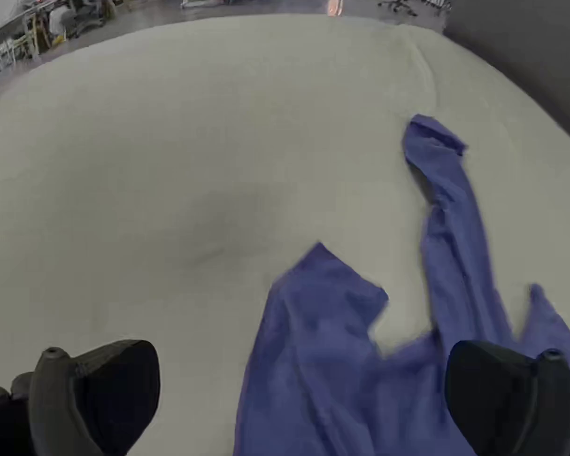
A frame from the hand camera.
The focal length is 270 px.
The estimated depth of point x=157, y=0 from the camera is 132.7 inches.
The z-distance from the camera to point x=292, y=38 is 22.2 inches.
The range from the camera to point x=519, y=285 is 8.6 inches.
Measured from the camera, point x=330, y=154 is 12.5 inches away.
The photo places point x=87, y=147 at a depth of 12.6 inches.
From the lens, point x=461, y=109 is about 16.4 inches away.
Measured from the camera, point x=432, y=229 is 9.9 inches away.
